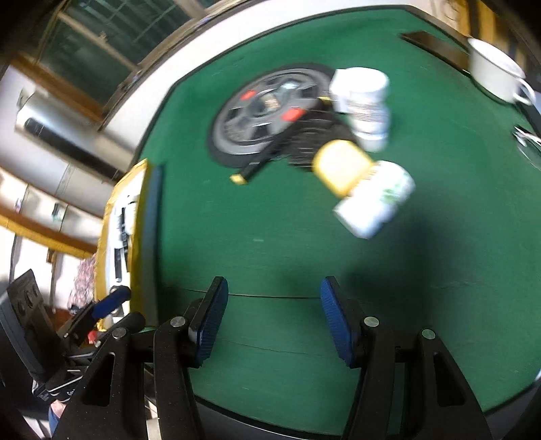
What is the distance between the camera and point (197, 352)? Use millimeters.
63 mm
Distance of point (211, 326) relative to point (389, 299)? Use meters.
0.127 m
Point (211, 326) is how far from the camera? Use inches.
3.2 in
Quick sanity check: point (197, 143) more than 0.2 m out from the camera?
Yes
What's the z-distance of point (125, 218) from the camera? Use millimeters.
298 mm
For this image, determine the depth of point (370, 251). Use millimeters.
150 mm
